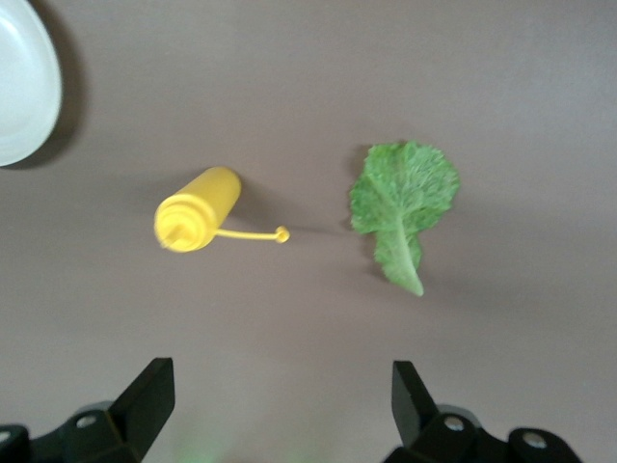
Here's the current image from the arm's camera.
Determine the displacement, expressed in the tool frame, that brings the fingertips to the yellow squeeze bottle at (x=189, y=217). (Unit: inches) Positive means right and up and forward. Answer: -3.2, 2.3, 5.0
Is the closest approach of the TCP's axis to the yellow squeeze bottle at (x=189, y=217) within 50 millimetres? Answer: no
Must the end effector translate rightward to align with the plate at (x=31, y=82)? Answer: no
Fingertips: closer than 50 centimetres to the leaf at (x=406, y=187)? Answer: yes
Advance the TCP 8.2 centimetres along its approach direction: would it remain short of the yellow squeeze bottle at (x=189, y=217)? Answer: yes
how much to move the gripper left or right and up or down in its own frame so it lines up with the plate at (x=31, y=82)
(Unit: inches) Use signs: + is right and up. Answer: -10.9, 7.5
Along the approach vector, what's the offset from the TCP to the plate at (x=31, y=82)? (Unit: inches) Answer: 9.7
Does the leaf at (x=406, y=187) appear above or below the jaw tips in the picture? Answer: above
